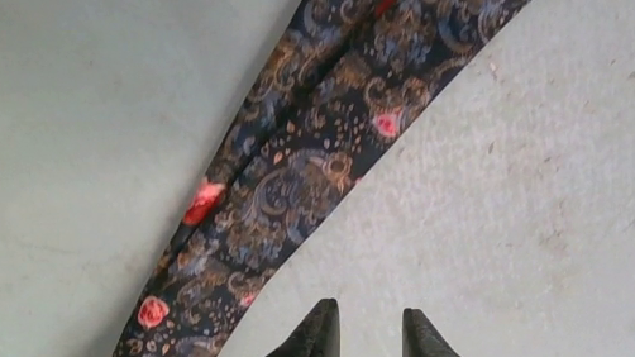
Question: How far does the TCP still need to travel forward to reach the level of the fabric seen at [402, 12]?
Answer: 3.2 inches from the fingertips.

